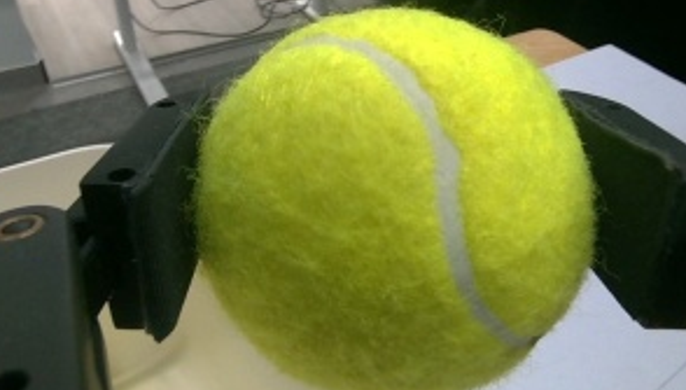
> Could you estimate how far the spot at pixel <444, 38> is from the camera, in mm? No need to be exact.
81
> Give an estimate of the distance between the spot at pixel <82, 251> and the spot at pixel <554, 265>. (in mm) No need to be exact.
73
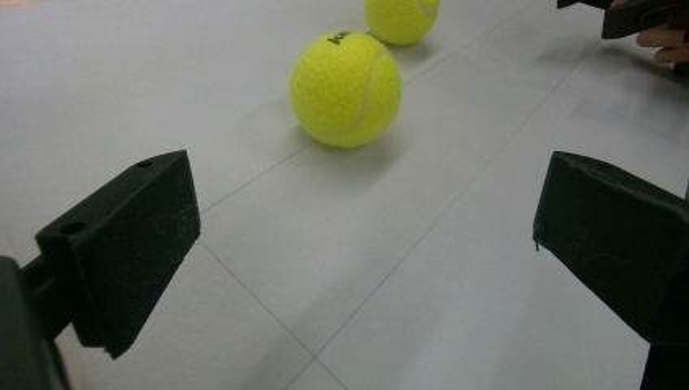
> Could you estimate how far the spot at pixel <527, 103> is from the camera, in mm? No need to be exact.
287
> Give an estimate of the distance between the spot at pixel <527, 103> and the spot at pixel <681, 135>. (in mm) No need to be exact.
123
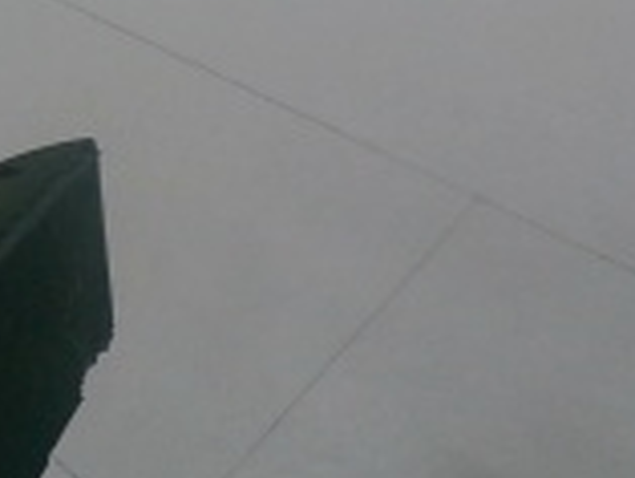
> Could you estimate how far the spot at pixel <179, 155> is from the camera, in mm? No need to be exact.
207
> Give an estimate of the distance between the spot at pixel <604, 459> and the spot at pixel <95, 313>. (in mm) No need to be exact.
90
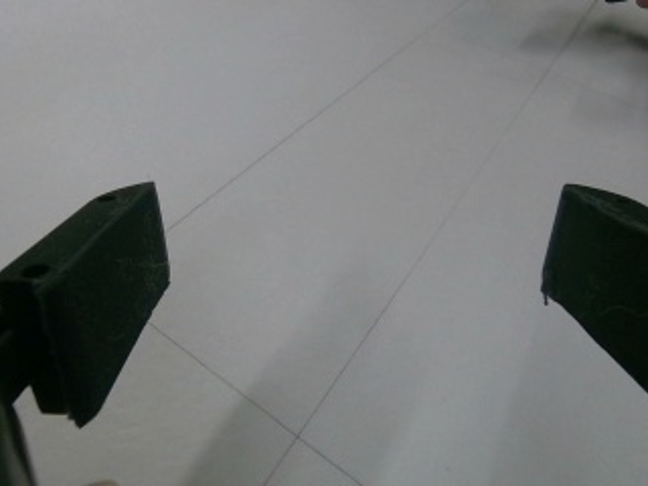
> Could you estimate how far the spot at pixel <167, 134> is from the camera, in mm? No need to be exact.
219
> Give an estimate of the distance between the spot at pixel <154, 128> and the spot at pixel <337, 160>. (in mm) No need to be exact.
93
